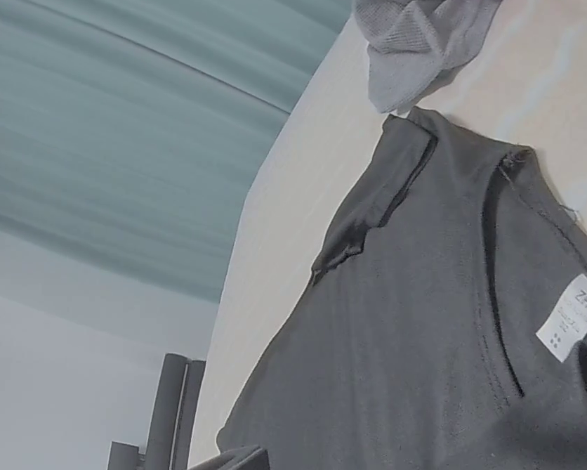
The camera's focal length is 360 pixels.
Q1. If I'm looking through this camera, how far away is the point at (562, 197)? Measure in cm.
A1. Approx. 13.0 centimetres

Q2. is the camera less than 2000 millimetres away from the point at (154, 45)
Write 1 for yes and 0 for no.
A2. 1

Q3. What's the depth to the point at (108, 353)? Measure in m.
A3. Approx. 2.325 metres

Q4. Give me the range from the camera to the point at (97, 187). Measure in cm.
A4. Approx. 216.3 centimetres

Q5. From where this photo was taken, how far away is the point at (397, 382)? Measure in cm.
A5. Approx. 18.9 centimetres

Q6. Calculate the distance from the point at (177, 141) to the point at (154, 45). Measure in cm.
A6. Approx. 48.5 centimetres

